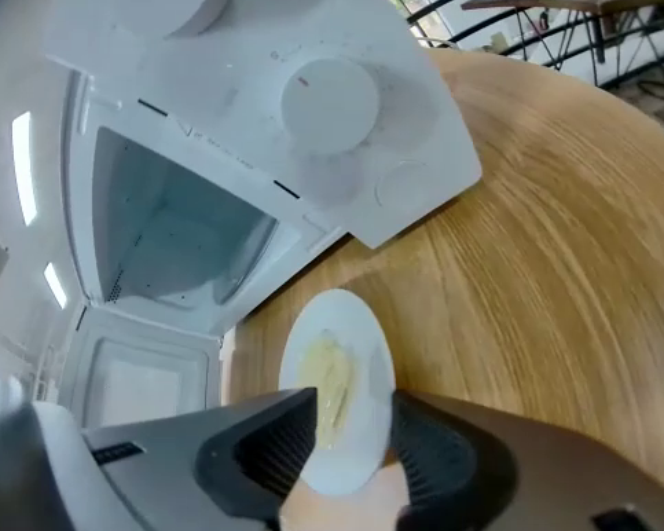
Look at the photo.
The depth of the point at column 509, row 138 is 4.8 inches.
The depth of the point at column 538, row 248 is 3.4 inches.
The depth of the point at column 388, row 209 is 5.2 inches.
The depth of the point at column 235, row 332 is 13.2 inches.
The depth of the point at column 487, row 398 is 3.1 inches.
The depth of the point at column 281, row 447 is 2.5 inches.
